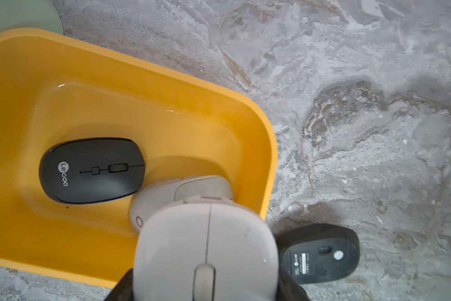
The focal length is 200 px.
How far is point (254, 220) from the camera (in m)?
0.08
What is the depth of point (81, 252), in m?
0.18
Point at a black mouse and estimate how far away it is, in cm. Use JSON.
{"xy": [93, 169], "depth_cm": 18.3}
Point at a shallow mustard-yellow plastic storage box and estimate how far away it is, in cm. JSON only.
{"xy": [48, 89], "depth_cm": 20.2}
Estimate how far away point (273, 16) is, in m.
0.23
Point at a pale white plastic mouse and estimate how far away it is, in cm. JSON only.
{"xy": [205, 270], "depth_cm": 7.2}
